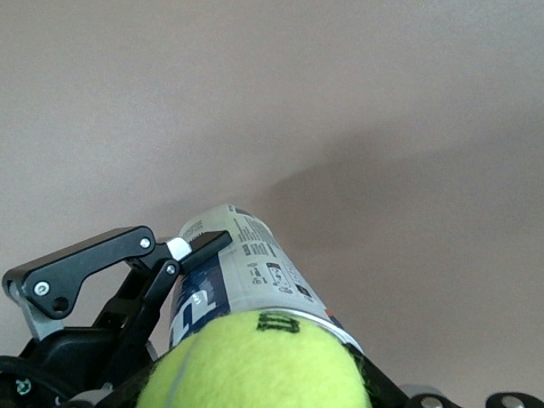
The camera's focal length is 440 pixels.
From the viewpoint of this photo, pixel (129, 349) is 0.195 metres away.
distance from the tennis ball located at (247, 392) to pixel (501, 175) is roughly 0.301 metres
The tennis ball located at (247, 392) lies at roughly 0.103 metres from the camera.
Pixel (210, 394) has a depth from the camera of 0.104 metres.
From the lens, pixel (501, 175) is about 0.333 metres away.
